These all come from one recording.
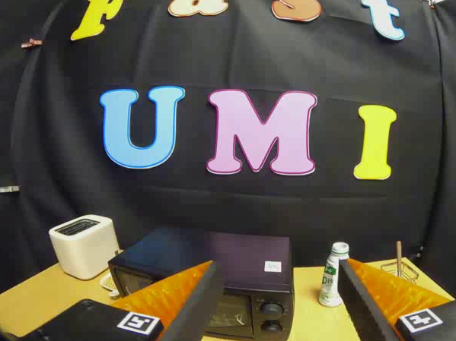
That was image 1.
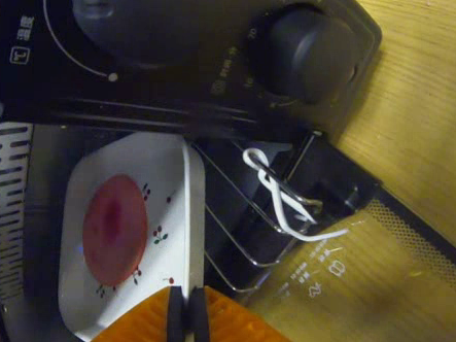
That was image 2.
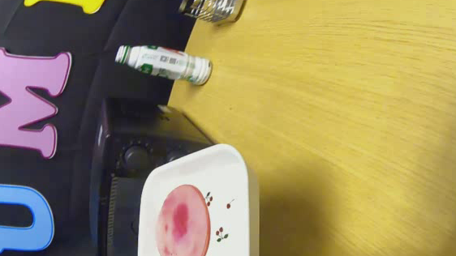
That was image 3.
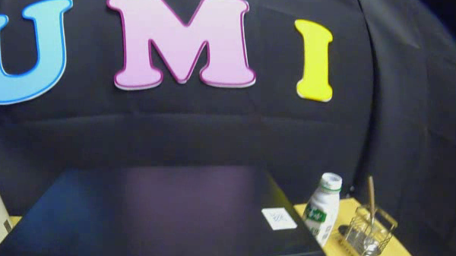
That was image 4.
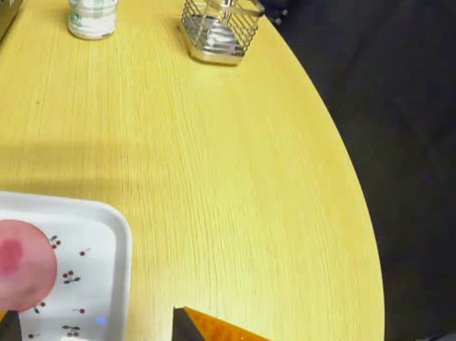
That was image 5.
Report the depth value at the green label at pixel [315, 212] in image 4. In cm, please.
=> 30.0 centimeters
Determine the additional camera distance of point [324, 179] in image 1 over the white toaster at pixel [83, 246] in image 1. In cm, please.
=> 23.4 centimeters
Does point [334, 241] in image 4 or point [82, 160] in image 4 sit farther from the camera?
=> point [82, 160] in image 4
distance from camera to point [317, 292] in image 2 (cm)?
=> 20.0 centimeters
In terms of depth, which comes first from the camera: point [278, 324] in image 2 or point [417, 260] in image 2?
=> point [417, 260] in image 2
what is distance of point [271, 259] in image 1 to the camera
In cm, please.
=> 42.9 centimeters
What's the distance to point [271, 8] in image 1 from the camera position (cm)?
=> 74.7 centimeters
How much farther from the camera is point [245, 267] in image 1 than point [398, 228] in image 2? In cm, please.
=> 23.8 centimeters
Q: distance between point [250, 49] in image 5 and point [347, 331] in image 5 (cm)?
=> 44.2 centimeters
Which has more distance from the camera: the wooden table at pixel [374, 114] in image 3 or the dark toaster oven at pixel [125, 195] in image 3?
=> the dark toaster oven
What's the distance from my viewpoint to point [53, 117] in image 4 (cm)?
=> 53.9 centimeters
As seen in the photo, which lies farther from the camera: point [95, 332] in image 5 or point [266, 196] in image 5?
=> point [266, 196] in image 5
